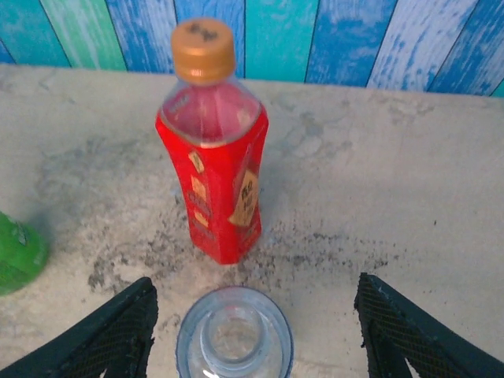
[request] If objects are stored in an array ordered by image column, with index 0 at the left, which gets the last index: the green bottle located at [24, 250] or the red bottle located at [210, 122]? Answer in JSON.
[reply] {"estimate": "the red bottle"}
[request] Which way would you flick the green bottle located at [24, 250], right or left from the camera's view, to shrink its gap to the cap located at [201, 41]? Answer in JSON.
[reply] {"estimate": "right"}
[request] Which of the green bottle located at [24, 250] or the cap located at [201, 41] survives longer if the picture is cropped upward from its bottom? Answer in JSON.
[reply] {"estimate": "the cap"}
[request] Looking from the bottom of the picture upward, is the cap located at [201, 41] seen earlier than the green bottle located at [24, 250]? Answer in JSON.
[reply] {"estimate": "no"}
